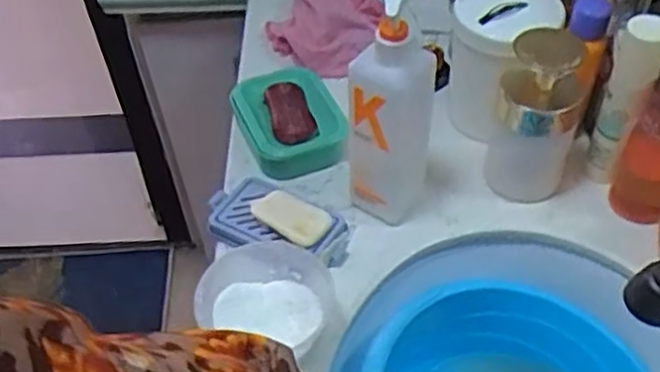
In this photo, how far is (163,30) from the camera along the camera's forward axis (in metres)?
1.106

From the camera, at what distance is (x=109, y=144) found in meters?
1.925

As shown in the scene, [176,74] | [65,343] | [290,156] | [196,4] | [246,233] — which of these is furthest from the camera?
[176,74]

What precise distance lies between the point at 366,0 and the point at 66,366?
0.783m

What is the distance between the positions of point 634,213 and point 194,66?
696 millimetres

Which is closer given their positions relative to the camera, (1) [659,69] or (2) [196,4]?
(1) [659,69]

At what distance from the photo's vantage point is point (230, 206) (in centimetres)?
75.7

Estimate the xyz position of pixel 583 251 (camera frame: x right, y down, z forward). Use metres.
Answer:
(0.249, 0.064, 0.741)

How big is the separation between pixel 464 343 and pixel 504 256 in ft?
0.337

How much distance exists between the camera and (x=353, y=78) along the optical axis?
66.8 centimetres

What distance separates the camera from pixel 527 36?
0.714 metres

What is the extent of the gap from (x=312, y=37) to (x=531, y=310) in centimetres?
40.6

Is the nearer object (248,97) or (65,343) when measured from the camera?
(65,343)

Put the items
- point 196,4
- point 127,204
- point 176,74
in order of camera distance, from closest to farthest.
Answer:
point 196,4 < point 176,74 < point 127,204

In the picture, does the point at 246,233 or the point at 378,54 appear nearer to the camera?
the point at 378,54

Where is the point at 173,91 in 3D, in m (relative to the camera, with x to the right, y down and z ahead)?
(-0.257, -0.155, 1.259)

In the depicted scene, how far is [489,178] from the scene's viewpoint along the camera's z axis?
0.798m

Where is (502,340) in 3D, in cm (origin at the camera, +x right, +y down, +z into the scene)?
(17.9, 16.0, 77.9)

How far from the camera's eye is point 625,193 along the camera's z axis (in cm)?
75.4

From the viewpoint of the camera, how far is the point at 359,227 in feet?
2.509

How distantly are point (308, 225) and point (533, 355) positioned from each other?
274 mm

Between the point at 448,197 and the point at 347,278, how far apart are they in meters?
0.148

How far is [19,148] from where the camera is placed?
199.3 cm
